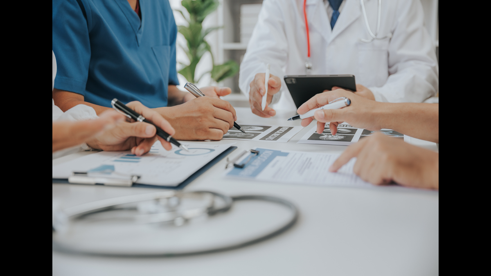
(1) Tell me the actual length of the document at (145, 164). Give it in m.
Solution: close to 0.288 m
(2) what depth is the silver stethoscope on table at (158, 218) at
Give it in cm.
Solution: 44.9 cm from the camera.
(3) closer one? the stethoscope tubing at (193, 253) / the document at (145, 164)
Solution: The stethoscope tubing is the nearer one.
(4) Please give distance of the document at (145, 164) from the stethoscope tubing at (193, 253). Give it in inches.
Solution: approx 11.5 in
